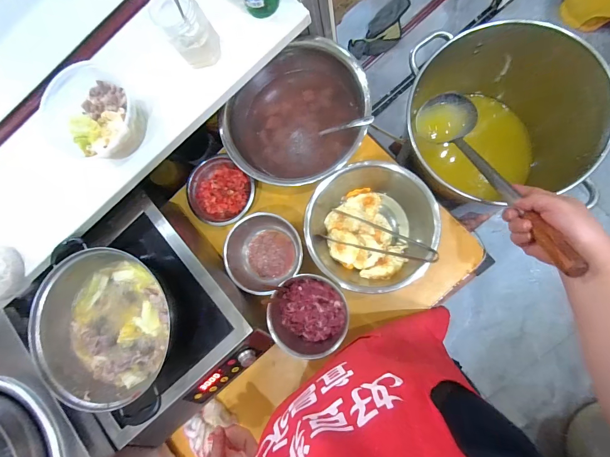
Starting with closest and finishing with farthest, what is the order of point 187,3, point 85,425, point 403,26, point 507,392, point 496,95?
point 187,3 → point 85,425 → point 496,95 → point 507,392 → point 403,26

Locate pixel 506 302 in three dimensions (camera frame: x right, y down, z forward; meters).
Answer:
(0.768, 0.284, 1.216)

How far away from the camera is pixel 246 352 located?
628 millimetres

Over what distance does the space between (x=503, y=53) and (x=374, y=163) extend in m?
0.387

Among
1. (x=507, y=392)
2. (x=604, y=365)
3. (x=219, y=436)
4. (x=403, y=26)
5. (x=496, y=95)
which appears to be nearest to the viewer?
(x=604, y=365)

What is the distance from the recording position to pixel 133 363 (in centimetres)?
58.6

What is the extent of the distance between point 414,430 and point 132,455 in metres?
0.663

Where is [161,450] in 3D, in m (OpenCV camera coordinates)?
(-0.322, 0.499, 0.716)

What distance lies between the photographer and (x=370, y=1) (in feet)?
4.661

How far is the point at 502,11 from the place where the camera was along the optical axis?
4.337 ft

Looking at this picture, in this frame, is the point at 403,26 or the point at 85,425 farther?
the point at 403,26

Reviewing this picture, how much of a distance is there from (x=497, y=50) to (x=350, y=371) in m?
0.726

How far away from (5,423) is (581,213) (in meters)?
0.992

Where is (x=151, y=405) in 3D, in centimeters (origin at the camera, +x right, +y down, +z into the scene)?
(-25.9, 30.0, 53.8)

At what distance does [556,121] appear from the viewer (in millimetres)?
682

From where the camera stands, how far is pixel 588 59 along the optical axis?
0.569 m

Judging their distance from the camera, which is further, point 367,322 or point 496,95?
point 496,95

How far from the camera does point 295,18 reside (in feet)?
1.936

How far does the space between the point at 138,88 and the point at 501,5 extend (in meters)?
1.474

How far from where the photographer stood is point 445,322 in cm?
65.6

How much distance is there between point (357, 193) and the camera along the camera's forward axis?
71.3 centimetres

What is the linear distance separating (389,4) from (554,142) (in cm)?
106.3

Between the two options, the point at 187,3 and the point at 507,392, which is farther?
the point at 507,392
